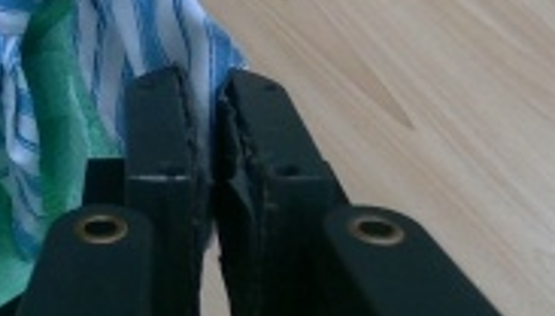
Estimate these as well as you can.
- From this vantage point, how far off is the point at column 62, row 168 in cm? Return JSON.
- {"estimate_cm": 11.5}
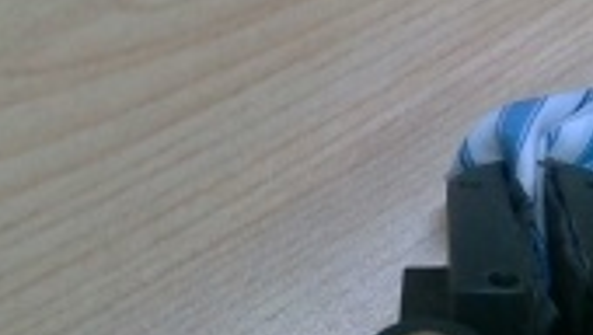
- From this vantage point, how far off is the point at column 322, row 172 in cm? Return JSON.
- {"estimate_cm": 12.7}
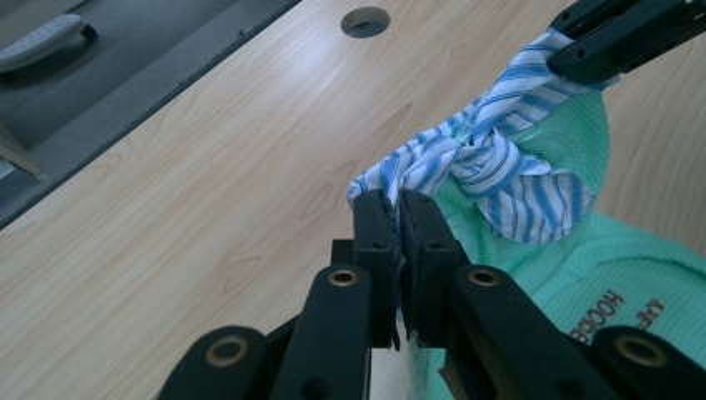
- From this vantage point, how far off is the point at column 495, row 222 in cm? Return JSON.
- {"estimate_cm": 13.5}
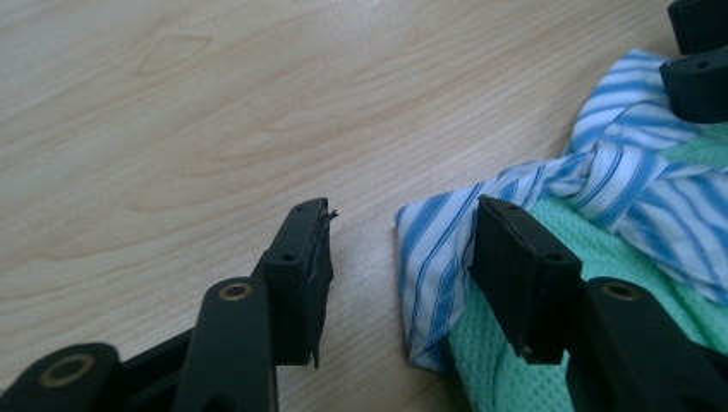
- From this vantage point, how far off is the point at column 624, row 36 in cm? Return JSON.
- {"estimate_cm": 15.5}
